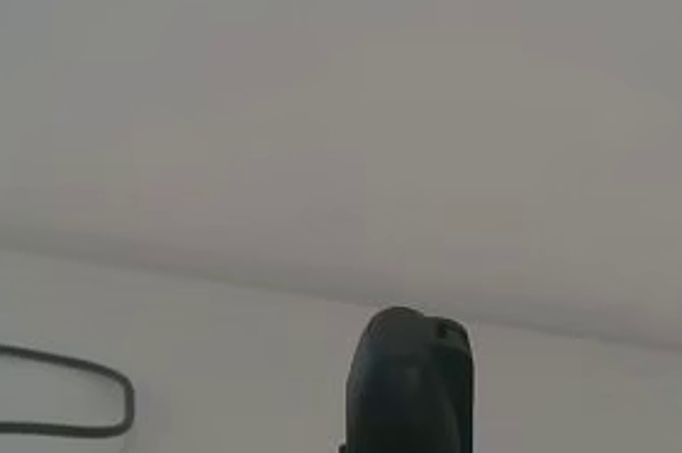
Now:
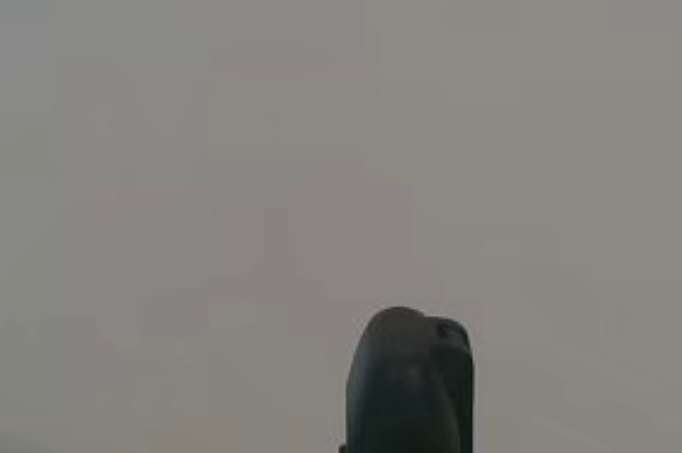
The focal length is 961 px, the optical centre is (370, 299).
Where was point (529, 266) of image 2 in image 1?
out of view
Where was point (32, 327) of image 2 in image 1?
out of view
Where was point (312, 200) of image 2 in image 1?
out of view
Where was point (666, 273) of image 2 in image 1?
out of view
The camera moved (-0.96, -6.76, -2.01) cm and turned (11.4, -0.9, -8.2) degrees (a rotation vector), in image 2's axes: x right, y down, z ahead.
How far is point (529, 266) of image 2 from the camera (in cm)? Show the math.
Same point in image 1: out of view, so can't triangulate
Depth by eye ≈ 54.3 cm
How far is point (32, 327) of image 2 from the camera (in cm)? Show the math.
Same point in image 1: out of view, so can't triangulate
Depth by eye ≈ 68.8 cm
